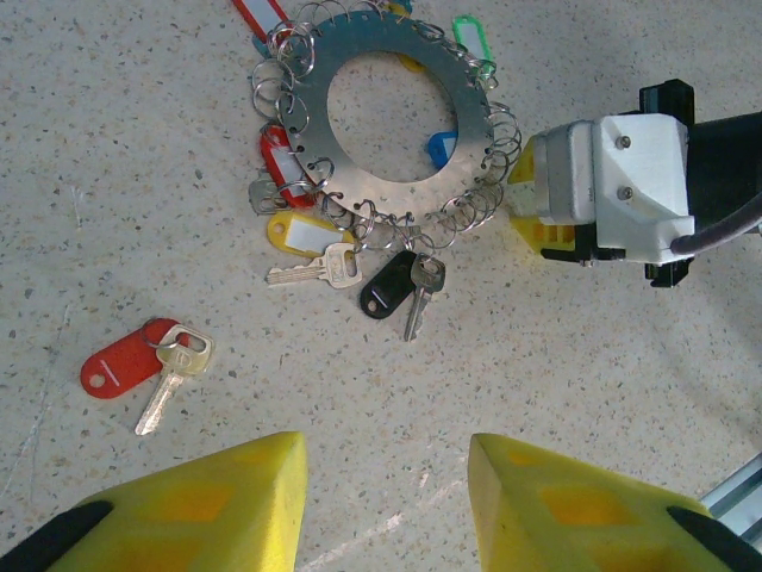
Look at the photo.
<question>Going by the photo, to move the black-tagged key near (387, 287) to where the red-tagged key near (137, 366) is, would you go right or left?</question>
<answer>left</answer>
<question>which way does the red-tagged key near (137, 366) move in the image to get to the yellow-tagged key near (304, 234), up or down?</question>
<answer>up</answer>
<question>Given the location of the black-tagged key near (387, 287), what camera-frame translation (left/right, up/down, forward/back) would bring the yellow-tagged key near (304, 234) to it? (in inches)</question>
<answer>1.8 in right, 1.2 in down, 0.4 in forward</answer>
<question>Hey, if I nudge the gripper 2.1 in forward, are the fingertips going to end up short of the red-tagged key near (137, 366)? True or false?</question>
<answer>true</answer>
